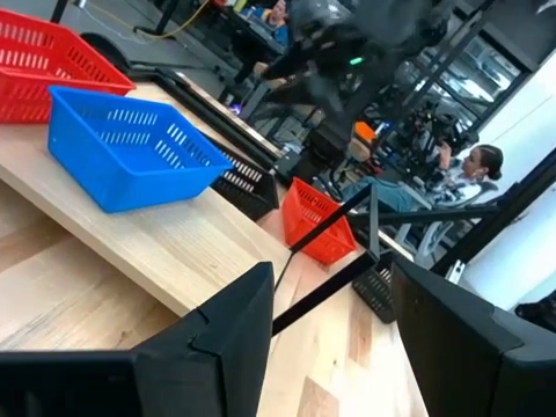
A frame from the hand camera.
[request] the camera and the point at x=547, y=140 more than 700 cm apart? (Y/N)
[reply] N
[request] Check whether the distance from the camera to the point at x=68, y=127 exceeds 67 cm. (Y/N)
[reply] N
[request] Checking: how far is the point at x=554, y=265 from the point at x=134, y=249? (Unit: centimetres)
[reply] As the crow flies, the point at x=554, y=265 to the point at x=134, y=249 is 408 cm.
